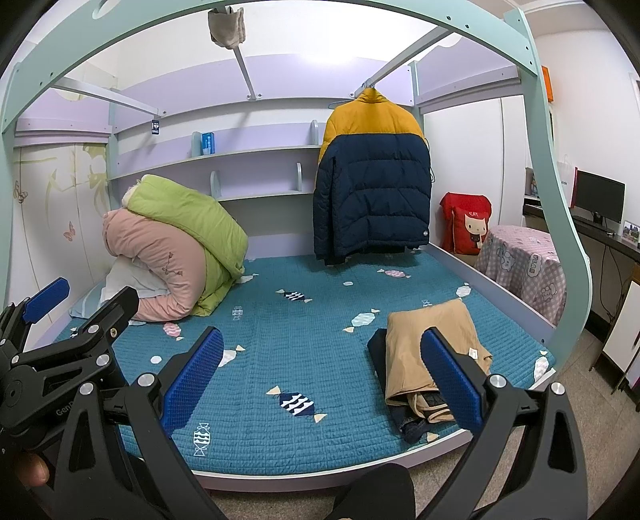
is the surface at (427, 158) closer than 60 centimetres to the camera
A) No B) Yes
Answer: A
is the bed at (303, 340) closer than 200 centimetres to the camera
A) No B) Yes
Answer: B
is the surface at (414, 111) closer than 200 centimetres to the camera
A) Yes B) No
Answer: A
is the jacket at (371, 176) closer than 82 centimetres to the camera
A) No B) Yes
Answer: A
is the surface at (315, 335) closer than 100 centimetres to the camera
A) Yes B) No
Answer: A
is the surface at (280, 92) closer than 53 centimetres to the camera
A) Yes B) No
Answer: B
